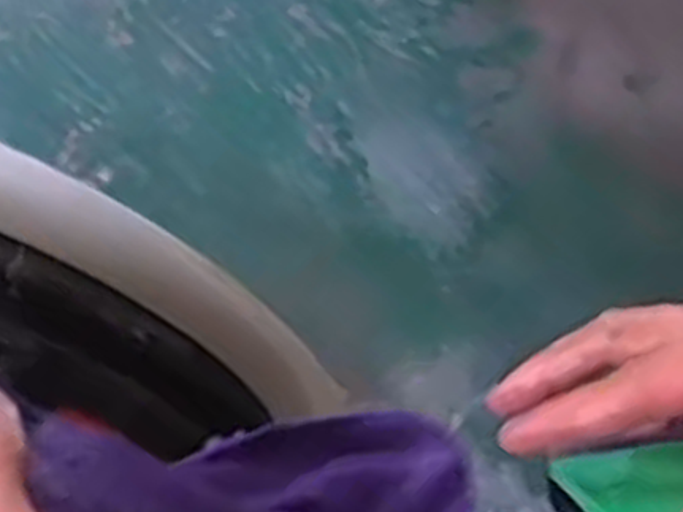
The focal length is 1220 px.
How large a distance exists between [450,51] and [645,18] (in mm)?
252

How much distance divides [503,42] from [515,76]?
0.056m

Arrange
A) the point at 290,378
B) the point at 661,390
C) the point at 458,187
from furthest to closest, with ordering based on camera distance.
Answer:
the point at 458,187
the point at 290,378
the point at 661,390

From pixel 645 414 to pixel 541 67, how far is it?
130.8cm

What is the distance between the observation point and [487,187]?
161.3 cm

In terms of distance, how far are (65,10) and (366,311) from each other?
61.5 cm

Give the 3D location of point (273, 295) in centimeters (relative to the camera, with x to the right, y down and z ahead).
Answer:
(-8.3, 4.8, 148.2)

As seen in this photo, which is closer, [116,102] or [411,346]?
[411,346]

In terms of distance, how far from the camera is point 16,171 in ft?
1.972

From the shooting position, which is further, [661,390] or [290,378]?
[290,378]

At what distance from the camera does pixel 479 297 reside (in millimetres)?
1524

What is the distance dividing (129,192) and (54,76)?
21.2 cm

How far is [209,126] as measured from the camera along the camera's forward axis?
5.291 ft

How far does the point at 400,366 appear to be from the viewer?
1455 millimetres

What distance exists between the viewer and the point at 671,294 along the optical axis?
5.114ft

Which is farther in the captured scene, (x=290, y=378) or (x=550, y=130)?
(x=550, y=130)

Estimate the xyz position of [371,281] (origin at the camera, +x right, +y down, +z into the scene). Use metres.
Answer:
(0.036, 0.031, 1.511)

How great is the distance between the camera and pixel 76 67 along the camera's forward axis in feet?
5.357

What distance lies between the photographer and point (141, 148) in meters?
1.591

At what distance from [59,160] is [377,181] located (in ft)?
1.372

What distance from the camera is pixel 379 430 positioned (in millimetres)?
455

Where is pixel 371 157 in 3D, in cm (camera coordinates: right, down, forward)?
(3.9, -13.0, 161.6)

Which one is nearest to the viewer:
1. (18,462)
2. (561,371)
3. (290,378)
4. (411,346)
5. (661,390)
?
(18,462)
